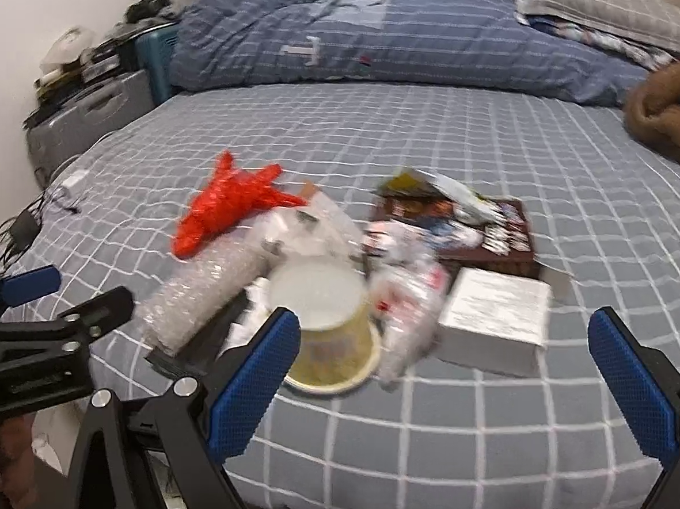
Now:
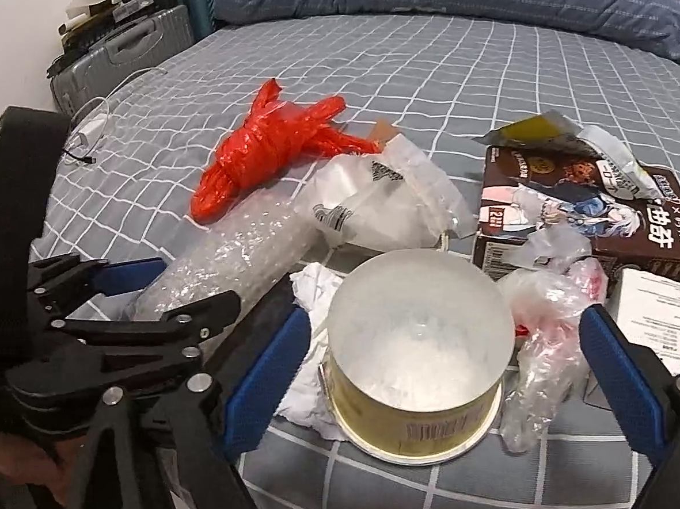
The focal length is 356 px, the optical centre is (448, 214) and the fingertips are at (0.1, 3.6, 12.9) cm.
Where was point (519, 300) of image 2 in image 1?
[380, 287]
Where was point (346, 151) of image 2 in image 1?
[282, 205]
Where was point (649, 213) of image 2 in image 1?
[487, 230]
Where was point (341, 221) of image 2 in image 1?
[277, 248]
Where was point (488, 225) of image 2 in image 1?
[369, 246]
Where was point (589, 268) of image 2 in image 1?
[430, 267]
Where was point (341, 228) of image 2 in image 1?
[278, 254]
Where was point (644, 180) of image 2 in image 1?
[483, 209]
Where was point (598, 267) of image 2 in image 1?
[439, 266]
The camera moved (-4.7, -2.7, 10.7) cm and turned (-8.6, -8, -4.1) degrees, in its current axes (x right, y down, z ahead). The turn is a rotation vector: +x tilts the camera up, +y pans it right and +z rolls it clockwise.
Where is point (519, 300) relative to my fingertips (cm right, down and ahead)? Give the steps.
Match in image 1: (380, 287)
Lens distortion: small
With the camera's turn undone = (380, 287) rotated by (8.6, 8, 4.1) degrees = (428, 229)
Parallax in x = 428 − 519 = -91 px
Pixels from centre = 428 − 448 = -20 px
Depth = (focal length × move right − pixels from centre × move ahead) ÷ parallax = (356 × (-4.7) − (-20) × 10.7) ÷ (-91) = (-1673.2 − (-214)) ÷ (-91) = -1459.2 ÷ (-91) = 16.0 cm
Right of the camera ≈ 3.3 cm
Down from the camera ≈ 4.0 cm
Offset = (right, down, depth) − fingertips = (3.3, 4.0, 16.0) − (0.1, 3.6, 12.9) = (3.2, 0.4, 3.1) cm
Would the fingertips close on that exact spot? no
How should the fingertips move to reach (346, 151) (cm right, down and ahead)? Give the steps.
Match in image 1: (282, 205)
Lens distortion: small
With the camera's turn undone = (282, 205) rotated by (8.6, 8, 4.1) degrees = (340, 143)
Parallax in y = 143 − 151 = -8 px, too small to triangulate
Depth by eye ≈ 30.1 cm
Right of the camera ≈ -9.0 cm
Down from the camera ≈ -5.5 cm
Offset = (right, down, depth) − fingertips = (-9.0, -5.5, 30.1) − (0.1, 3.6, 12.9) = (-9.1, -9.1, 17.2) cm
Would the fingertips close on that exact spot? no
